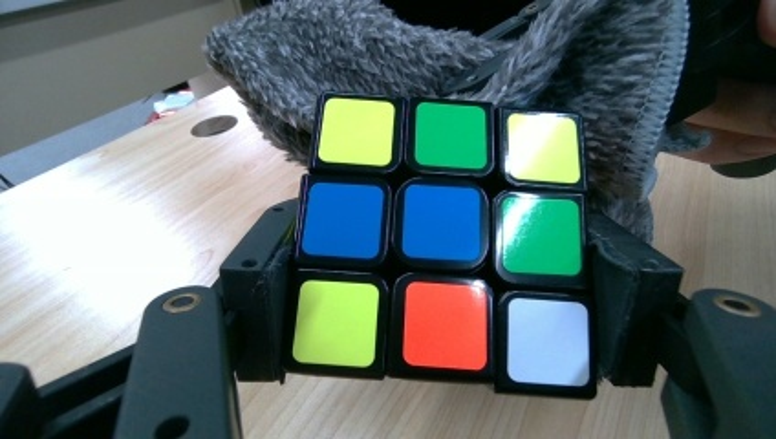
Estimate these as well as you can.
required jaw opening for the colour-tiled puzzle cube at column 443, row 291: 5.8 cm
more distant of the fluffy grey cloth at column 593, row 61 / the colour-tiled puzzle cube at column 443, row 291: the fluffy grey cloth
